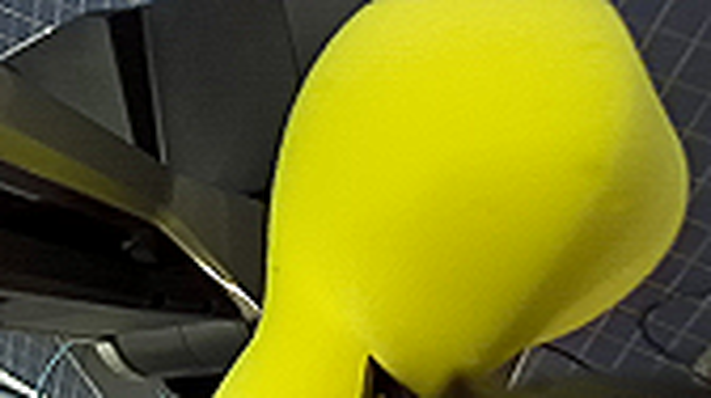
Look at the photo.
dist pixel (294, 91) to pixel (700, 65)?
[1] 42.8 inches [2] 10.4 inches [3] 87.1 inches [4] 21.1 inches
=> 4
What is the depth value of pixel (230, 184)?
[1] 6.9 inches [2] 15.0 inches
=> 2
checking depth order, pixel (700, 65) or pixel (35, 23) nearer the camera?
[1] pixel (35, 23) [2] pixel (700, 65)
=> 2
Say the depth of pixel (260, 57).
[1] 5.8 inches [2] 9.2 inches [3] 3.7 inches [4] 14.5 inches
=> 4
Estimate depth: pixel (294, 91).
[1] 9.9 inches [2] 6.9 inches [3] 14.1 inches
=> 3
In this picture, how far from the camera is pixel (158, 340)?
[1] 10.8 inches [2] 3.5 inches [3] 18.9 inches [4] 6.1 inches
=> 1
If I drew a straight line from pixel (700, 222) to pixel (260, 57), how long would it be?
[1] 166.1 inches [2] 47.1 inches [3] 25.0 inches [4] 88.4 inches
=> 3
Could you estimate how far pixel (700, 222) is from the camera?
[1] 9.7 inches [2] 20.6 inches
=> 2
